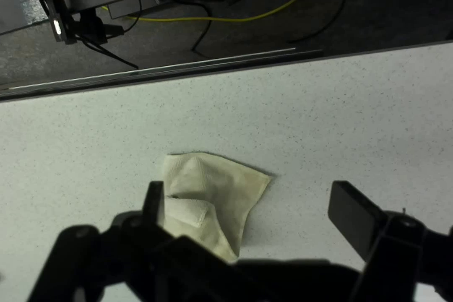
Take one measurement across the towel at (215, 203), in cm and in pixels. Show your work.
Real size ≈ 12.9 cm
Edges: (163, 181), (246, 217)
Size in the image = √((246 - 163)² + (217 - 181)²) = 90 px
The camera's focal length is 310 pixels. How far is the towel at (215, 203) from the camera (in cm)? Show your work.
Depth = focal length × real size / size in the image = 310 × 12.9 / 90 = 44.4 cm
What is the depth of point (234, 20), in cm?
109.2
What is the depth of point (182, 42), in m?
1.14
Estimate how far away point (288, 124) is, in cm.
39.0
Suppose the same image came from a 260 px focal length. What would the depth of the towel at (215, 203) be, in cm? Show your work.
Depth = focal length × real size / size in the image = 260 × 12.9 / 90 = 37.3 cm
